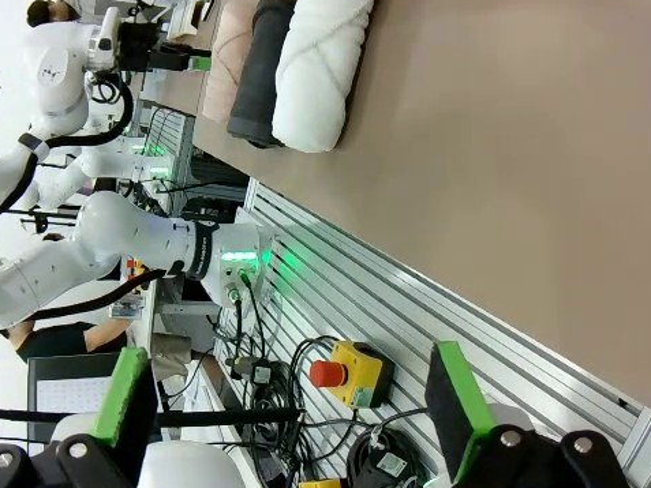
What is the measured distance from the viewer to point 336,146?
1.860 feet

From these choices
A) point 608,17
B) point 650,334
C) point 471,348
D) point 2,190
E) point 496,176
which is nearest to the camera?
point 650,334

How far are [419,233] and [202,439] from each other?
1.04 m

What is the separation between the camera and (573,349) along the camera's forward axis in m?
0.29

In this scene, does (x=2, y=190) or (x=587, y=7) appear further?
(x=2, y=190)

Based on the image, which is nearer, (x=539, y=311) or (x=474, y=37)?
(x=539, y=311)

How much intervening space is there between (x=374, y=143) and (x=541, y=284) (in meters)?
0.25

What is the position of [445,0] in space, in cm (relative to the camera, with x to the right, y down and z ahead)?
(11.6, -22.8, 41.8)

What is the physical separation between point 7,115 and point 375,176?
5.69 m

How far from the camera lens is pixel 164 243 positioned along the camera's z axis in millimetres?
970

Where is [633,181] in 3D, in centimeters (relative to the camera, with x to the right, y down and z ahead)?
(19.1, -3.7, 26.2)

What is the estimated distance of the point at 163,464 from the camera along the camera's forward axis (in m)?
0.33

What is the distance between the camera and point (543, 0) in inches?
12.64

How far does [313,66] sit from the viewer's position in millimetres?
504

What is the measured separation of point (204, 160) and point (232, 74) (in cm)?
145.5

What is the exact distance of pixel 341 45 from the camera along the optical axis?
0.50 m

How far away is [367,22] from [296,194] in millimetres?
238

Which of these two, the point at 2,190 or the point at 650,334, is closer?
the point at 650,334

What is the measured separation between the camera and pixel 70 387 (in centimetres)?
118.4

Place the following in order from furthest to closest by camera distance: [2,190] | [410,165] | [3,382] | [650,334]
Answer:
[3,382]
[2,190]
[410,165]
[650,334]

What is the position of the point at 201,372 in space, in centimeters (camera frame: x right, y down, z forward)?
(-34.2, 36.0, 131.1)

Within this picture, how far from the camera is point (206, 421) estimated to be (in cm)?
71.4

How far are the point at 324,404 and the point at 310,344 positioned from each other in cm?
11.1
